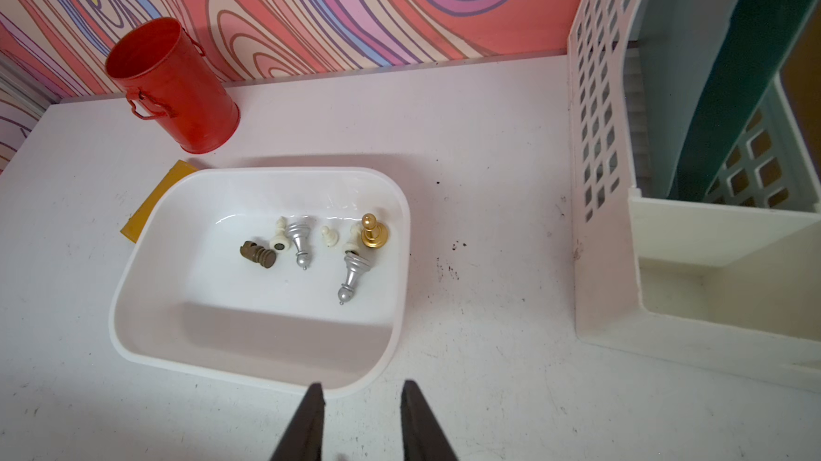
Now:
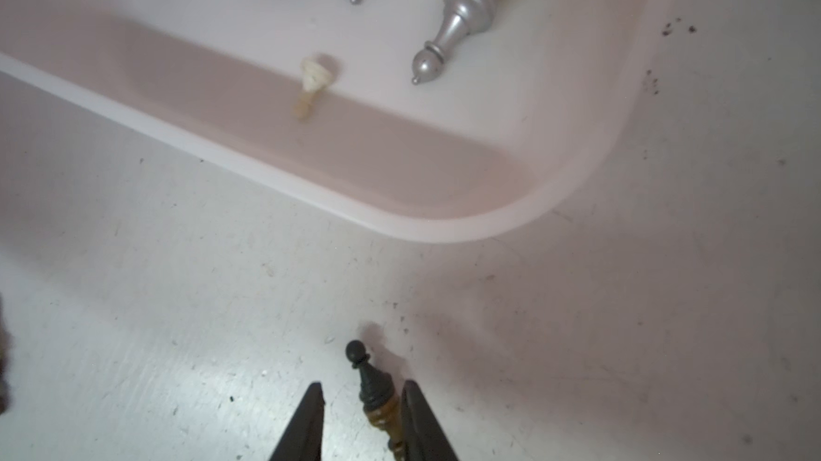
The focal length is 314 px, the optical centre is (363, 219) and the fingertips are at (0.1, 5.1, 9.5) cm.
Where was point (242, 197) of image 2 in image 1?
[259, 394]
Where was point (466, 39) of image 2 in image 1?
[363, 275]
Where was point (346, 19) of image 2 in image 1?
[303, 277]
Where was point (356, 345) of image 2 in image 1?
out of view
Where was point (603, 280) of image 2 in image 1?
[462, 388]
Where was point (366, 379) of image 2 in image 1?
out of view
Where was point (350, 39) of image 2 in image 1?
[306, 287]
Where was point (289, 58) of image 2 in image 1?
[277, 304]
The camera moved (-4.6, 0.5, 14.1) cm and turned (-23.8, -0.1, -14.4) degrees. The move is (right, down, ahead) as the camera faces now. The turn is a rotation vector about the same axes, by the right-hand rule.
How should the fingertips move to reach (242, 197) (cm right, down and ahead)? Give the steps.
In image 1: (259, 394)
Lens distortion: small, but non-square pixels can throw off triangulation
Depth ≈ 16.2 cm
Right of the camera = (x - centre x) · depth / focal length = (242 - 363) · 16.2 / 314 = -6.2 cm
Down from the camera = (y - centre y) · depth / focal length = (197 - 219) · 16.2 / 314 = -1.1 cm
From the fingertips = (right, down, depth) - fingertips = (-6.2, -1.1, 16.2) - (0.1, 5.1, 9.5) = (-6.3, -6.2, 6.7) cm
Between the fingers? no
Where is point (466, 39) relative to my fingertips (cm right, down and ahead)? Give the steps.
In image 1: (363, 275)
Lens distortion: small, but non-square pixels can throw off triangulation
Depth ≈ 15.1 cm
Right of the camera ≈ 5.0 cm
Down from the camera ≈ -8.1 cm
From the fingertips = (right, down, depth) - fingertips = (5.0, -8.1, 15.1) - (0.1, 5.1, 9.5) = (4.9, -13.2, 5.6) cm
Between the fingers? no
